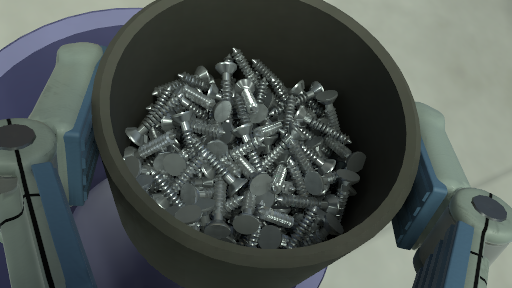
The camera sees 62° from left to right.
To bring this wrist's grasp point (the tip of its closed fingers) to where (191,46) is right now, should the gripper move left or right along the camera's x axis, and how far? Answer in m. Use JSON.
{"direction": "left", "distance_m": 0.021}

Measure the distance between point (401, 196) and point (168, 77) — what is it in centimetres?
8.5

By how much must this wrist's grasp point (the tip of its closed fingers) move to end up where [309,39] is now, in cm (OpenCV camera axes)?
(1.8, -2.6, 1.1)

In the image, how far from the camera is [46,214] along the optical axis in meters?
0.07

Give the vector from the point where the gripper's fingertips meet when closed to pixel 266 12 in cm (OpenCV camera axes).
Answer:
(0.3, -3.4, 0.7)

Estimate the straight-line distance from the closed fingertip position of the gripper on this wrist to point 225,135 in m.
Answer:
0.01

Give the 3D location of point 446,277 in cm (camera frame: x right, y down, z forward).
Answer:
(3.5, 2.4, 7.8)

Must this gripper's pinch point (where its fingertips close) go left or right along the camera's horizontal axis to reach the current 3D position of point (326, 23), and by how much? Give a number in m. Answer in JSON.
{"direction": "right", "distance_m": 0.022}

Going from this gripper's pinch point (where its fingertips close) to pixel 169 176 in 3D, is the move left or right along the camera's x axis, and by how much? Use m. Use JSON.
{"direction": "left", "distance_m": 0.026}

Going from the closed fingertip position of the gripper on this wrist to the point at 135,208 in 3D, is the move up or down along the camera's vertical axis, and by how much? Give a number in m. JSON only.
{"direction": "down", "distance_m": 0.021}

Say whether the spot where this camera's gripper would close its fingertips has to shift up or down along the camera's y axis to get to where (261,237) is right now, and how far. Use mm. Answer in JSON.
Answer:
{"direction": "down", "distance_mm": 34}

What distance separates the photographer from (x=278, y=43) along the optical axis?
5.70 inches

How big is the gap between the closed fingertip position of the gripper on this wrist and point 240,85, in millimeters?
27

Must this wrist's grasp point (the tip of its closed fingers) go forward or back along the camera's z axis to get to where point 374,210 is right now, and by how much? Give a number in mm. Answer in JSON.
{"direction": "back", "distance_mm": 24}

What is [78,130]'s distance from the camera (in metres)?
0.09

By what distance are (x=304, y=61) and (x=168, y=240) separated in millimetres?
82

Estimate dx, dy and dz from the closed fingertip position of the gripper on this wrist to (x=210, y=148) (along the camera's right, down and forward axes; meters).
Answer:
(-0.014, 0.009, 0.003)

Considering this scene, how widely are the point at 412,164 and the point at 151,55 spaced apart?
3.11 inches

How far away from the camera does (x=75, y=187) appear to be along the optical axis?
0.10 meters

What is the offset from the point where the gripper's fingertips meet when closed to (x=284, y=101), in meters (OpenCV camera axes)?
(0.010, -0.007, 0.020)
